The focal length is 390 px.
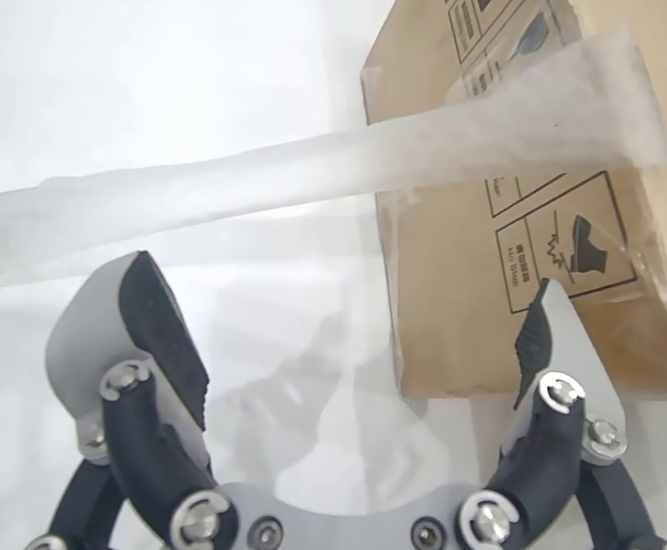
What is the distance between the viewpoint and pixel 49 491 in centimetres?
16.6

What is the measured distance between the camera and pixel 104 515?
0.078 m

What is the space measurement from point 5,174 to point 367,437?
23.6cm

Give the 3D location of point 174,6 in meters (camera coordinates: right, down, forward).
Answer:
(-0.109, -0.184, 0.257)

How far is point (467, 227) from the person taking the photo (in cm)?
16.6

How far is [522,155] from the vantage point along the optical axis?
104mm

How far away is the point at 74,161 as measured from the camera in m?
0.209

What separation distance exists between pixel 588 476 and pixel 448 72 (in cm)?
17.2

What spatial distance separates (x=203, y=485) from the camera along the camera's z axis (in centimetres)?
7.2

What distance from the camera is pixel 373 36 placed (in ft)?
1.005

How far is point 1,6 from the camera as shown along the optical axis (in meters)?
0.220

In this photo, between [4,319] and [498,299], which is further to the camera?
[4,319]

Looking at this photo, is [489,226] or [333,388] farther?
[333,388]

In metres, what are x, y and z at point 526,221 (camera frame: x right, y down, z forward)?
(0.068, -0.019, 0.133)

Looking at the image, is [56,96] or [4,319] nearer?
[4,319]

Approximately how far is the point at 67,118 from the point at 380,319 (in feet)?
0.699

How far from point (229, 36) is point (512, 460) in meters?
0.297
